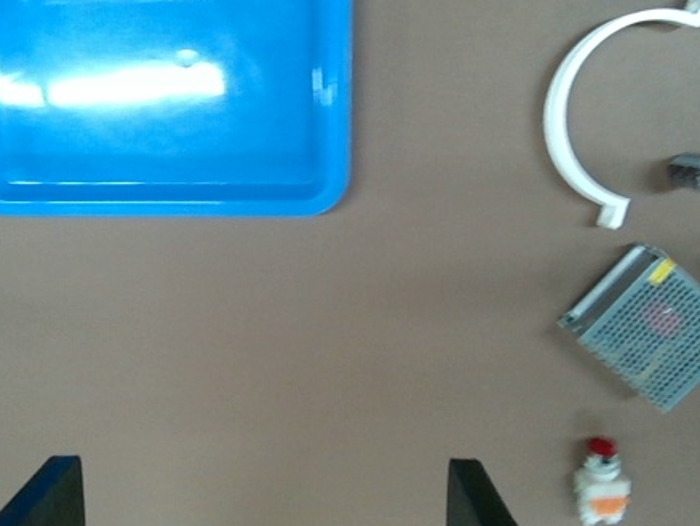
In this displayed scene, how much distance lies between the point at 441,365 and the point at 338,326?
0.345 ft

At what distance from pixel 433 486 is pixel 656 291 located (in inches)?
10.88

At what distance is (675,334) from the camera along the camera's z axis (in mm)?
560

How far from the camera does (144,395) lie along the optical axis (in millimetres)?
588

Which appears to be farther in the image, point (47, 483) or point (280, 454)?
point (280, 454)

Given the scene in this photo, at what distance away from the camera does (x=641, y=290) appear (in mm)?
546

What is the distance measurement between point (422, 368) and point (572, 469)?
185 mm

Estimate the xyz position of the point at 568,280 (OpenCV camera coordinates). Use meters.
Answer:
(0.198, 0.016, 0.581)

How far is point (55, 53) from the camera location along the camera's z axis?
0.513 metres

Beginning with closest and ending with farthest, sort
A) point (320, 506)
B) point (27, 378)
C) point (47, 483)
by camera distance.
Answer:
1. point (47, 483)
2. point (27, 378)
3. point (320, 506)

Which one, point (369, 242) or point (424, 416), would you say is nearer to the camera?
point (369, 242)

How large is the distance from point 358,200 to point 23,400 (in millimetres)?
380

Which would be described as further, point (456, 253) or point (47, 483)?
point (456, 253)

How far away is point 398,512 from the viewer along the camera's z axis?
62.8 centimetres

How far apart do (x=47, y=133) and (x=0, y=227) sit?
0.326ft

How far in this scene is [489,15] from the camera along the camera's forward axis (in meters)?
0.525

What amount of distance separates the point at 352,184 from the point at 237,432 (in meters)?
0.265

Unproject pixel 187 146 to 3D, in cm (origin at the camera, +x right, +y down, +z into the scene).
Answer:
(-14.3, -10.3, 53.6)

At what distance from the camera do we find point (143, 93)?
1.721 feet

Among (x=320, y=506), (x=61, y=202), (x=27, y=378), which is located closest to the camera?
(x=61, y=202)

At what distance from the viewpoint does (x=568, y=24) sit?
0.530 metres

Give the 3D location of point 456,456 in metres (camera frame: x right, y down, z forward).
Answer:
(0.103, 0.189, 0.617)

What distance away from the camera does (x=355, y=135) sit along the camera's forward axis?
21.32 inches
